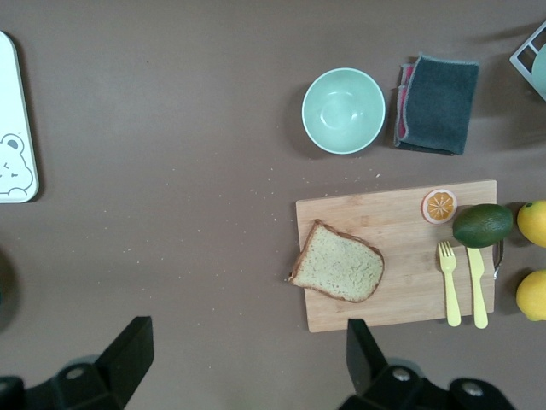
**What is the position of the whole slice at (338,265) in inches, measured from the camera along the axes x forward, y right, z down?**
21.4, 4.1, 3.8

